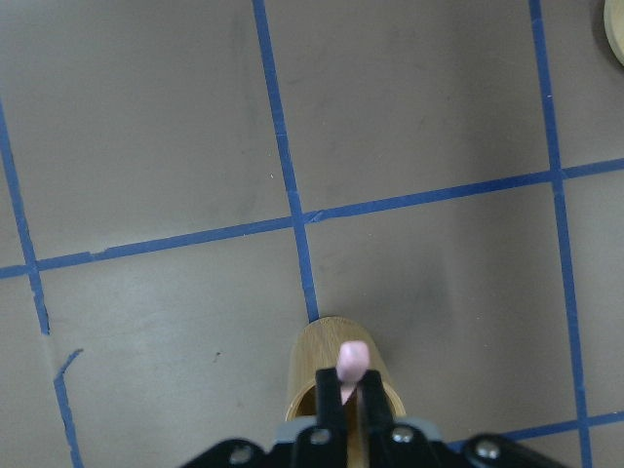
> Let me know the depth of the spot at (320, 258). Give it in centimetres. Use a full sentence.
Relative to the camera, the spot at (320, 258) sits at a depth of 41.4 cm.
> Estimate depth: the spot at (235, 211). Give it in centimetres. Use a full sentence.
Along the camera's viewing axis, the spot at (235, 211) is 40.9 cm out.
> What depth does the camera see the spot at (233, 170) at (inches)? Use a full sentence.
From where the picture was taken, the spot at (233, 170) is about 15.9 in away.
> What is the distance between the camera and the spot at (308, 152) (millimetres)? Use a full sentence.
The depth of the spot at (308, 152) is 404 mm.
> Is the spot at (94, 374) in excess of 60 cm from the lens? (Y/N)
N
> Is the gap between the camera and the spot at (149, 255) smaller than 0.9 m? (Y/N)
Y
